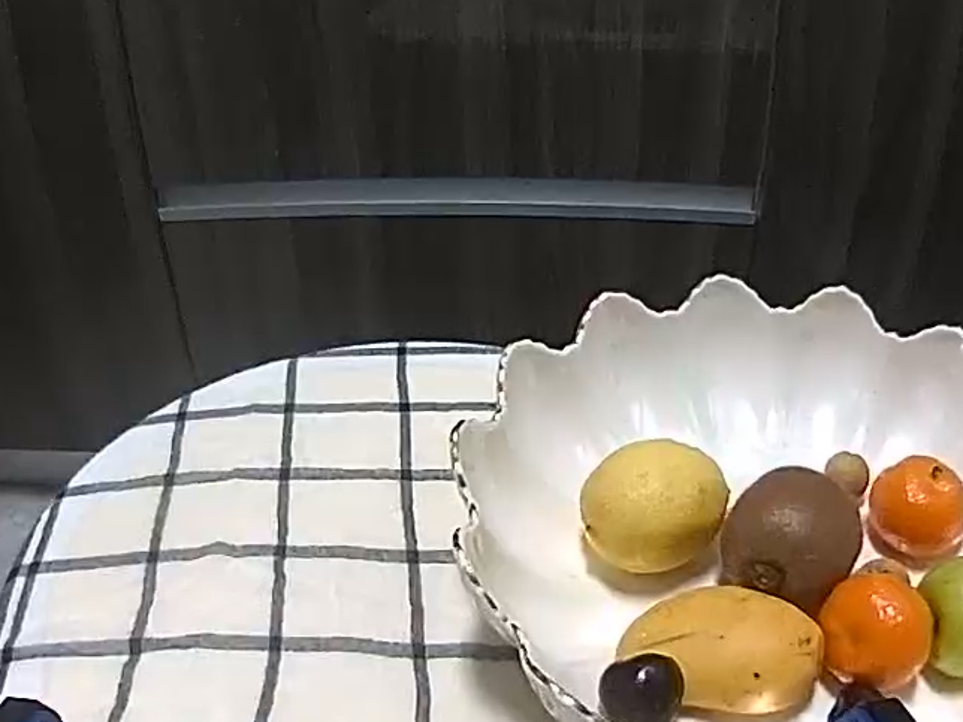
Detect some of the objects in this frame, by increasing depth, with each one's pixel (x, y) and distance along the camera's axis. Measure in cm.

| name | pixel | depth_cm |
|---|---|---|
| brown kiwi | [794, 534] | 33.7 |
| yellow lemon | [649, 505] | 35.2 |

